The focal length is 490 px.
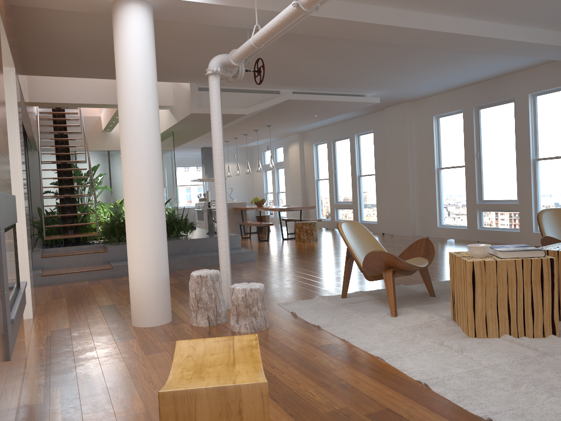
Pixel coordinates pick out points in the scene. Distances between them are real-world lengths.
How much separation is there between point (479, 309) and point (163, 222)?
2.48 m

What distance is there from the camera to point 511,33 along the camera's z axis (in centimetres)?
554

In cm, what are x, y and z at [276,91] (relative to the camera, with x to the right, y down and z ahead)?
(-6, -195, 794)

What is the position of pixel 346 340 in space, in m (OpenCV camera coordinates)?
(0.45, 0.88, 3.29)

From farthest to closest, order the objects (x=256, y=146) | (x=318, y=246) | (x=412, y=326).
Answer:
(x=256, y=146) → (x=318, y=246) → (x=412, y=326)

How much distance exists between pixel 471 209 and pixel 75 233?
6769 millimetres

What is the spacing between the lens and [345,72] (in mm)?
7008

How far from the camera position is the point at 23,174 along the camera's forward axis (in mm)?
4499

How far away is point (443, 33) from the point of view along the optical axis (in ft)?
17.0

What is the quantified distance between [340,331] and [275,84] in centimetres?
491

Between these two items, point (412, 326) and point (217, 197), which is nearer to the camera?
point (412, 326)

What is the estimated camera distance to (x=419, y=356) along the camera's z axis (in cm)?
292

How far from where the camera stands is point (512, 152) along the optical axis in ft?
25.7

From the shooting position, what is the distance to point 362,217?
38.6 feet

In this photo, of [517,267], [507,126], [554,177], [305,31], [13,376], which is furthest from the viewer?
[507,126]

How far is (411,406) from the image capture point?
89.3 inches

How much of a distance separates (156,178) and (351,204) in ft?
27.9

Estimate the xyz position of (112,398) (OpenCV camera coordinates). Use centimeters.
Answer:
(-88, 98, 255)

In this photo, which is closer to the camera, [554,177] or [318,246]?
[554,177]

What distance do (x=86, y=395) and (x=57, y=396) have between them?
159 mm

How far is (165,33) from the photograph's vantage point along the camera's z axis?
16.2 feet

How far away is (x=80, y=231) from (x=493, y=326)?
709 centimetres

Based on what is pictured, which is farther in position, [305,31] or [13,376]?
[305,31]
